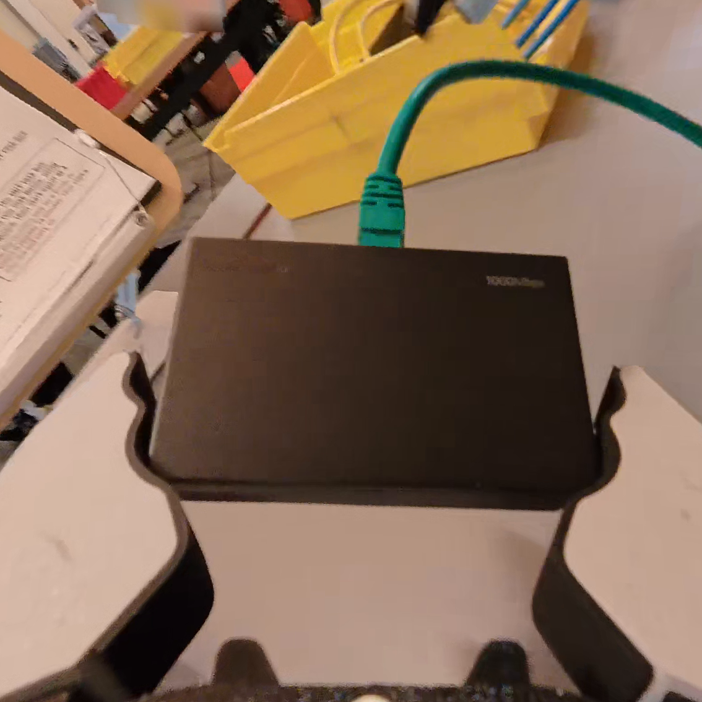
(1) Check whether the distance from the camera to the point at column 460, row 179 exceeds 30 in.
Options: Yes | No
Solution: No
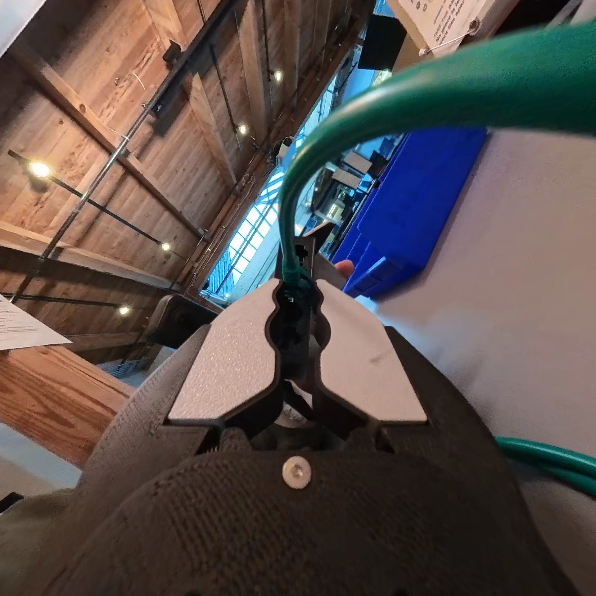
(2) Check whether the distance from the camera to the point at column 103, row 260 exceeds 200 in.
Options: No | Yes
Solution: No
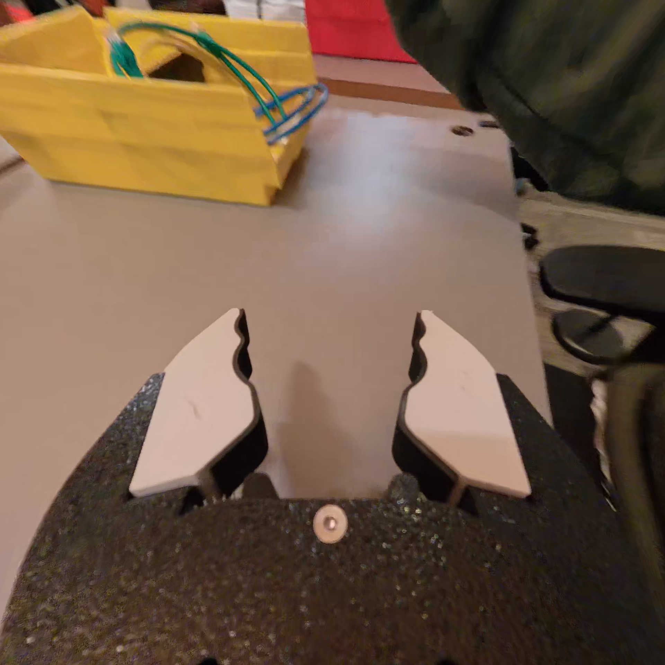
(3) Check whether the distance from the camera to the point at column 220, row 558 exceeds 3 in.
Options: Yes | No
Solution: No
